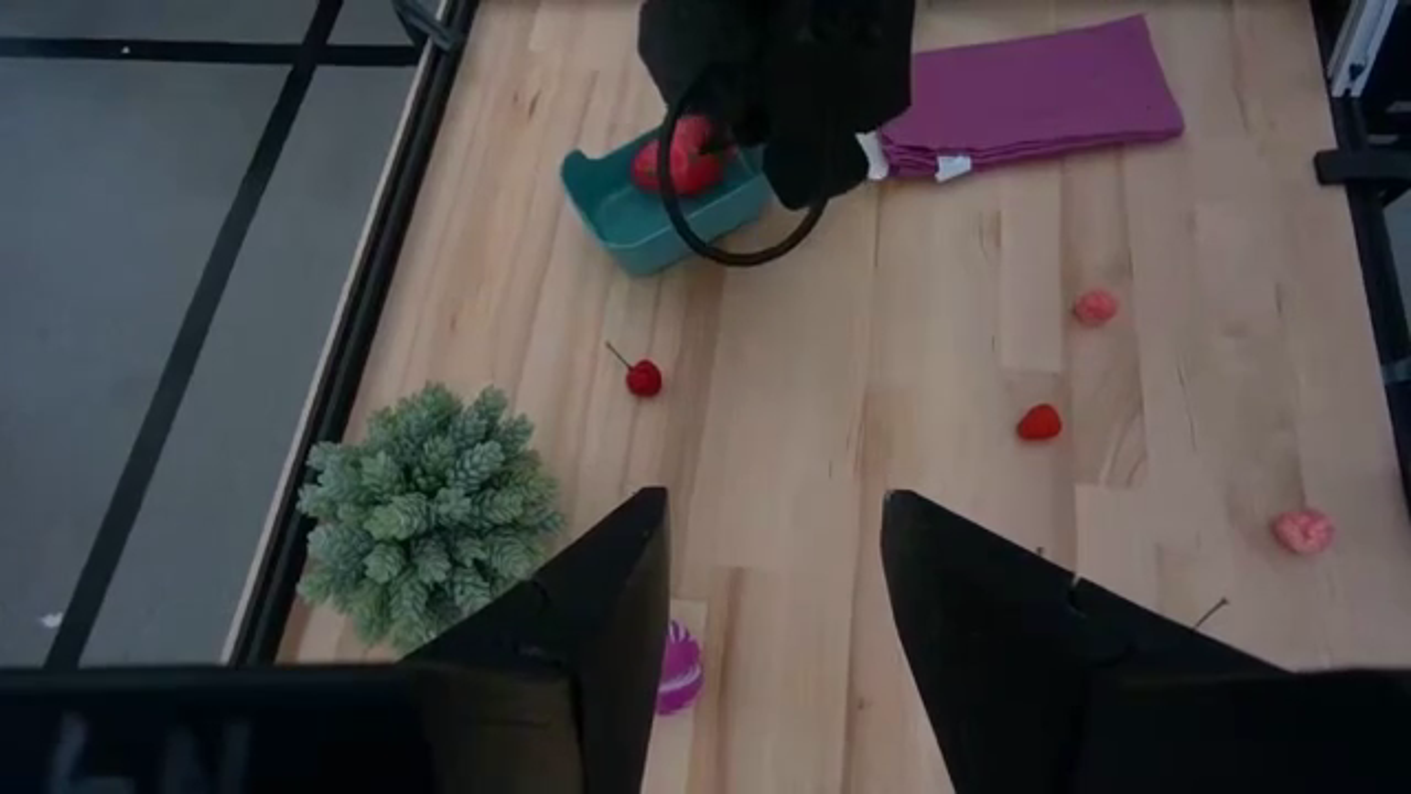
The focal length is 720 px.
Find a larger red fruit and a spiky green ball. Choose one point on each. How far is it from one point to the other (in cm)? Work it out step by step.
Larger red fruit: pixel (697, 168), depth ≈ 51.9 cm
Spiky green ball: pixel (428, 497), depth ≈ 37.5 cm
Difference in the image plane ≈ 26.1 cm
Depth difference = 51.9 - 37.5 = 14.4 cm
Distance = √(difference in the image plane² + depth difference²) = √(26.1² + 14.4²) = 29.8 cm
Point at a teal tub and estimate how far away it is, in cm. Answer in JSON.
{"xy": [620, 210], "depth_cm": 56.7}
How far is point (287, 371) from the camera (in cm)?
152.4
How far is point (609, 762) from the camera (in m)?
0.07
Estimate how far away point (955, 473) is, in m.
0.48
